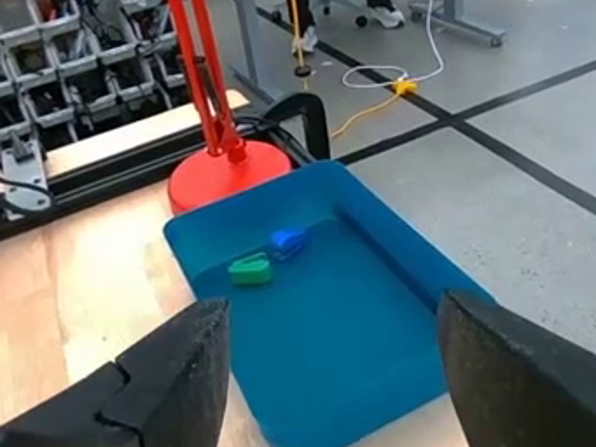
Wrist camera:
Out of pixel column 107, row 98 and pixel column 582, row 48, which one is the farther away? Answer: The farther one is pixel column 582, row 48.
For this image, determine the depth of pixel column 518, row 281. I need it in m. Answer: It's about 1.63 meters away.
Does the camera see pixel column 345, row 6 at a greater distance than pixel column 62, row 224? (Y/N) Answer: Y
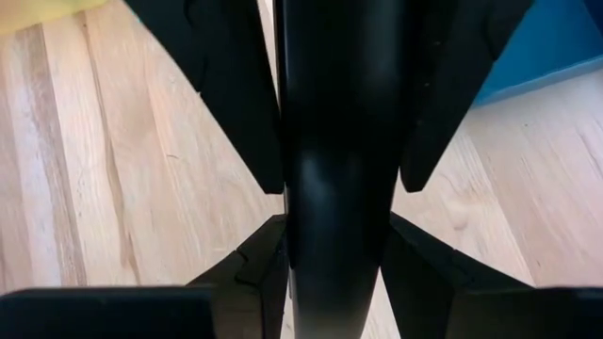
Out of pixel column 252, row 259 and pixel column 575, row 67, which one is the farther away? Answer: The farther one is pixel column 575, row 67.
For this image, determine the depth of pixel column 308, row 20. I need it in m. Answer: It's about 0.06 meters away.
